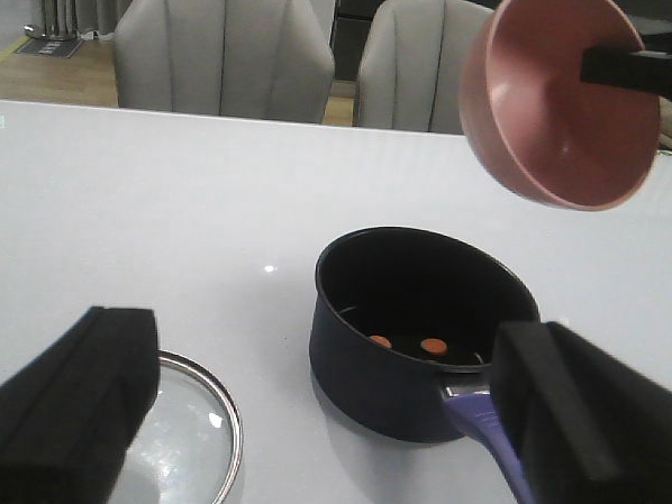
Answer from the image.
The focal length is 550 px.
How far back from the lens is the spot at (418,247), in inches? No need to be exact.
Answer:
The spot at (418,247) sits about 19 inches away.
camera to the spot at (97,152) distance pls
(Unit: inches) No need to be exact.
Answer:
Maybe 28 inches.
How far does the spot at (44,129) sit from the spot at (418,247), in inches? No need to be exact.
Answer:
I'd say 22 inches.
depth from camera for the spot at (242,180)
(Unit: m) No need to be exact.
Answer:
The camera is 0.71 metres from the spot at (242,180).
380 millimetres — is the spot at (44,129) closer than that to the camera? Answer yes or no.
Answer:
No.
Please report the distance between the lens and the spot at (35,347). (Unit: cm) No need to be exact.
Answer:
43 centimetres.
